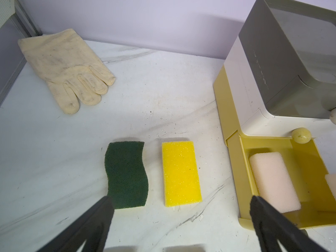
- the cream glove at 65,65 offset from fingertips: 0.288 m left; 0.050 m up; 0.309 m forward
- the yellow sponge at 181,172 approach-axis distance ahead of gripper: 0.147 m
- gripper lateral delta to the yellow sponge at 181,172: 0.003 m left
